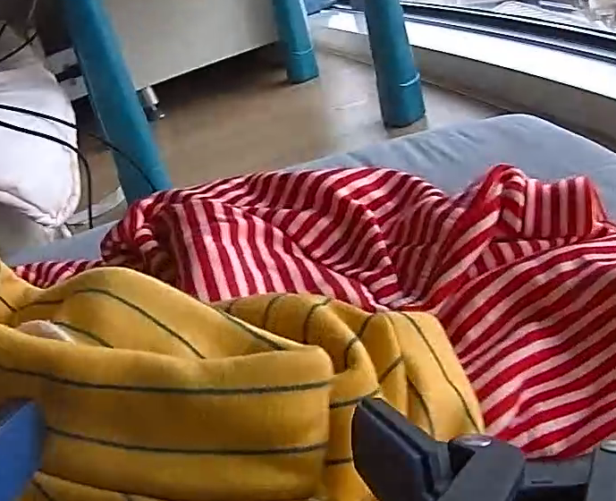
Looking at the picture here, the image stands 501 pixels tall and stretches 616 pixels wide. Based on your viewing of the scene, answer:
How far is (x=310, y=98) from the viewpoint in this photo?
1045mm

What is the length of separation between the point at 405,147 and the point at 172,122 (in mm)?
608

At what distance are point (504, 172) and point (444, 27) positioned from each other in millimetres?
933

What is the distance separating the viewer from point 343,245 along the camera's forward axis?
13.22 inches

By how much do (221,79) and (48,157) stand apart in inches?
28.86

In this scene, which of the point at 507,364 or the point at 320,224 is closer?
the point at 507,364

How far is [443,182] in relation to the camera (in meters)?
0.474

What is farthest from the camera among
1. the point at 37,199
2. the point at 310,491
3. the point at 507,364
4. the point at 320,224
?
the point at 37,199

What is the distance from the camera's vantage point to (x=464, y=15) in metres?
1.168

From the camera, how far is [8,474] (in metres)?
0.101

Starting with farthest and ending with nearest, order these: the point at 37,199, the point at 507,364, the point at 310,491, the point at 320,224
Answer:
the point at 37,199, the point at 320,224, the point at 507,364, the point at 310,491

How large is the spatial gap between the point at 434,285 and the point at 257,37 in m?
0.992

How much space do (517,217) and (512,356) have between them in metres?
0.075

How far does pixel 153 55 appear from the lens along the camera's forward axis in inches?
43.17

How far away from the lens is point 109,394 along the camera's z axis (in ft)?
0.419

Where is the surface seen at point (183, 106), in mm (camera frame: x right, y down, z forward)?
(-215, -255, 1132)

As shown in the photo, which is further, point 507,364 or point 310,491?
point 507,364

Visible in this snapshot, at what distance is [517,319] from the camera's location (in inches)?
11.13

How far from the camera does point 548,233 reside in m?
0.302

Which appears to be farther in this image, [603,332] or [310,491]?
[603,332]

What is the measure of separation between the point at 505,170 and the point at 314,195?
101 mm

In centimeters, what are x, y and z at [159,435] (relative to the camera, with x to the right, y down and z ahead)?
(-2.9, 3.7, 12.6)

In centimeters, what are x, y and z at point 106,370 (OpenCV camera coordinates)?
(-4.0, 2.5, 12.8)
